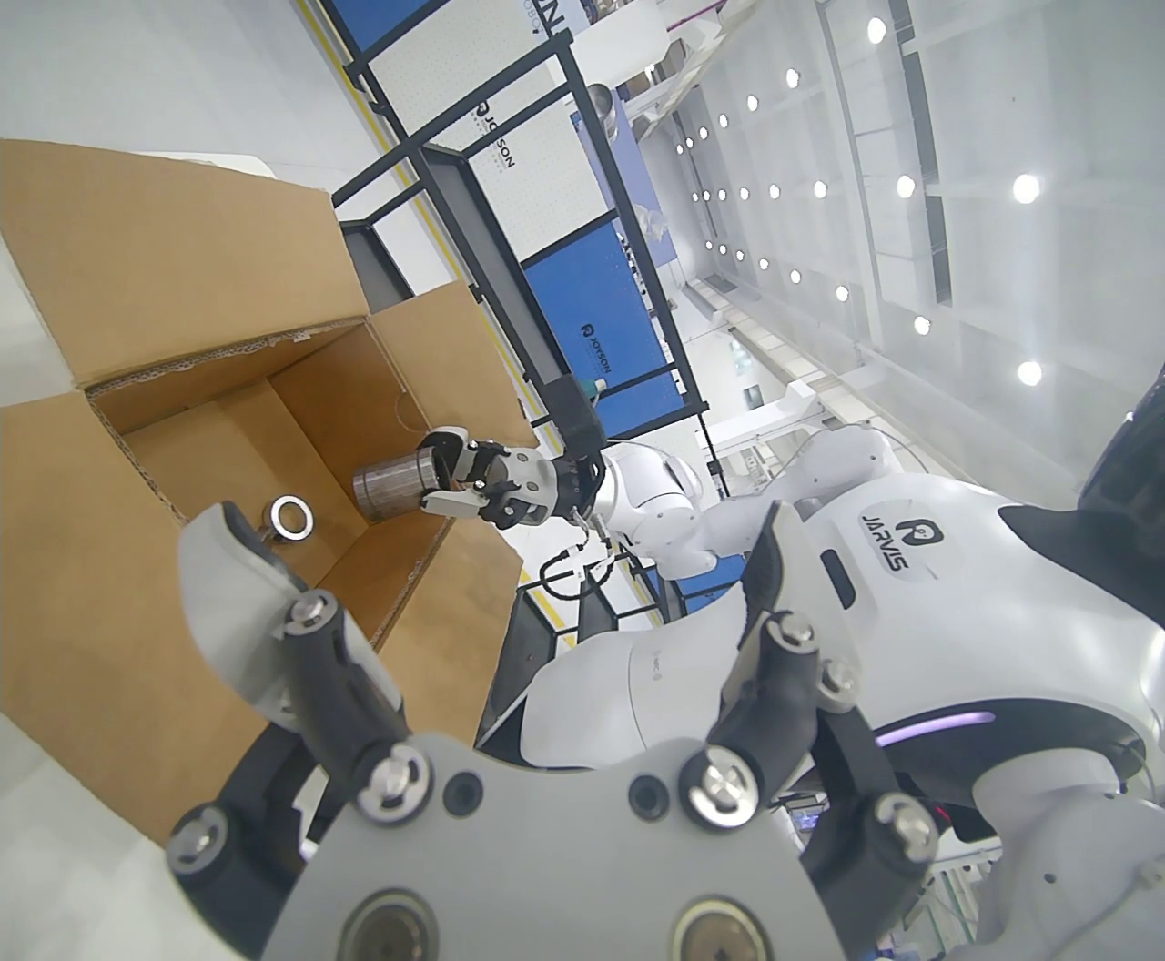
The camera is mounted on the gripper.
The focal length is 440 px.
Which would the camera see as farther away: the white perforated board near x=540, y=185 or the box near x=200, y=301? -> the white perforated board
need width of the cylinder near x=390, y=489
(in cm) -> 4.7cm
